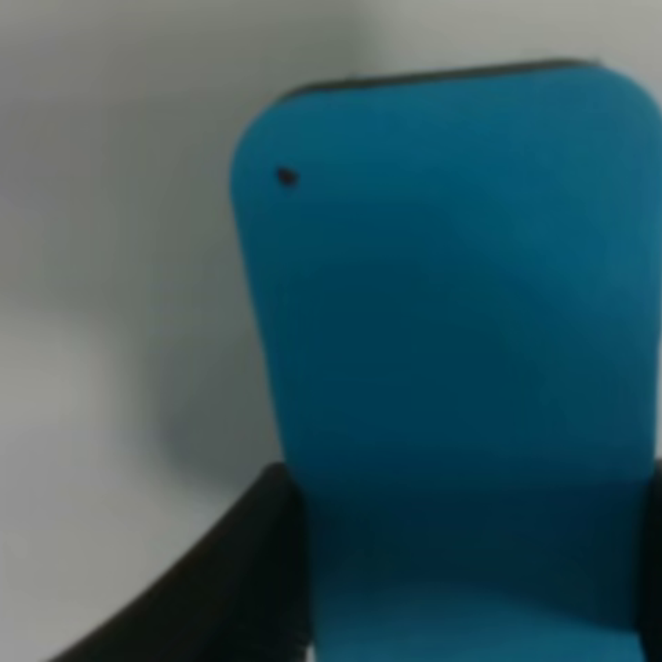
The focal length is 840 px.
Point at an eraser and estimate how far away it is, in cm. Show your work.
Position in the image: (454, 374)
Endpoints: (268, 364), (657, 364)
Span in pixels = 657 - 268 = 389 px
Actual span ≈ 4.7 cm
Distance = focal length · actual span / span in pixels = 840 · 4.7 / 389 = 10.1 cm
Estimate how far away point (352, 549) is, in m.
0.112
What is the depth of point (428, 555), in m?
0.112
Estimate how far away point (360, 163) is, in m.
0.093
